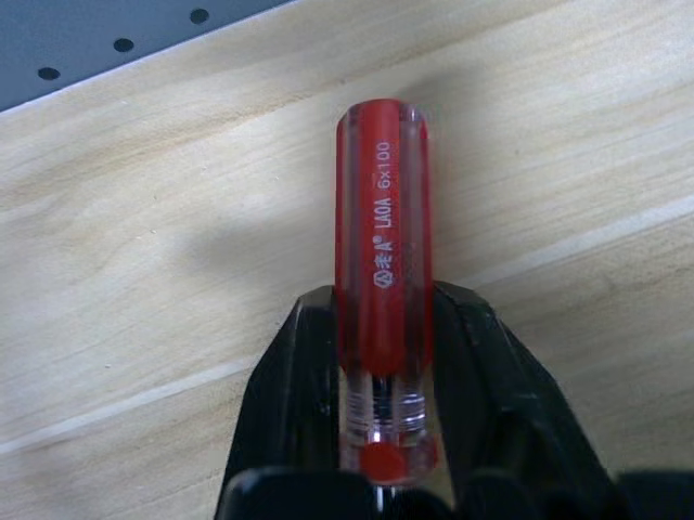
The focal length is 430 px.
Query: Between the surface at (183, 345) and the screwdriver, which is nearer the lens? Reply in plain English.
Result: Closer: the screwdriver
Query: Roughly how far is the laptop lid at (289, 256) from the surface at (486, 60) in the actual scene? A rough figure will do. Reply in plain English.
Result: I can't spot any laptop lid.
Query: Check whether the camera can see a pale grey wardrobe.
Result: Nope
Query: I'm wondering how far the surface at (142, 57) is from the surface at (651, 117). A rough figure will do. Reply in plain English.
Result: My estimate is 15 cm.
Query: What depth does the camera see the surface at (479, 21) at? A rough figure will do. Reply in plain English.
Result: Somewhere near 13 cm.
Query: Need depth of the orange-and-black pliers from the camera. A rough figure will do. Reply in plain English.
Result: I can't tell, because I don't see any orange-and-black pliers.
